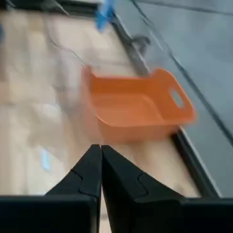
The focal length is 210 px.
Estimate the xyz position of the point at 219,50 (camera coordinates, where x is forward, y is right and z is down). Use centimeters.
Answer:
(308.4, 135.2, -89.0)

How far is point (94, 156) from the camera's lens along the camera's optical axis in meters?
0.09

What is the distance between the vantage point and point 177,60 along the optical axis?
100.24 inches

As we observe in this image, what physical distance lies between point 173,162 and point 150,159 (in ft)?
0.16

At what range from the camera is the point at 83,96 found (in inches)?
14.38

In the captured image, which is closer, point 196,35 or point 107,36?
point 107,36

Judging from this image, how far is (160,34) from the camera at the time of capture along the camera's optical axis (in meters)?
2.83

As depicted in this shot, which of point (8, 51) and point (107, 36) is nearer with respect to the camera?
point (8, 51)

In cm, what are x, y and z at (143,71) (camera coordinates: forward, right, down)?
(56.3, 6.6, -11.6)

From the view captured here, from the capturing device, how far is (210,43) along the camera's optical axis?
314.2cm

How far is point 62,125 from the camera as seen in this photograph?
0.39 m

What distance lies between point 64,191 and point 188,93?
2290mm

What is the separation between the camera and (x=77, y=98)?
0.44 m

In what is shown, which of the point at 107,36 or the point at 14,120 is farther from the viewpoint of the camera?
the point at 107,36

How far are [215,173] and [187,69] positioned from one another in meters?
1.24

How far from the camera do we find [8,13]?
1.775ft

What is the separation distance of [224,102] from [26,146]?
2.35 m
